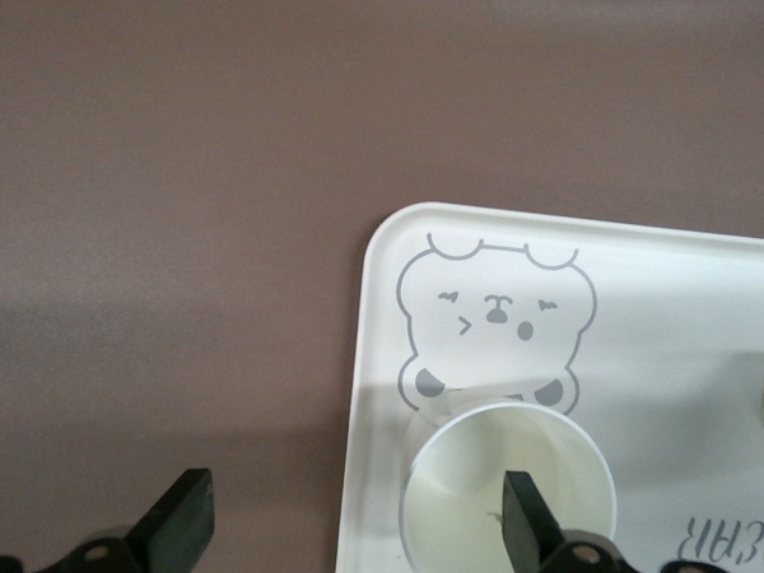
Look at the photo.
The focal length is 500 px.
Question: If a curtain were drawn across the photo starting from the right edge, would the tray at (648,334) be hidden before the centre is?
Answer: Yes

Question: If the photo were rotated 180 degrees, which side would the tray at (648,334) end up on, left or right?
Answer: Left

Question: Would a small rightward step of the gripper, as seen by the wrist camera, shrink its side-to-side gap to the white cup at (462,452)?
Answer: Yes

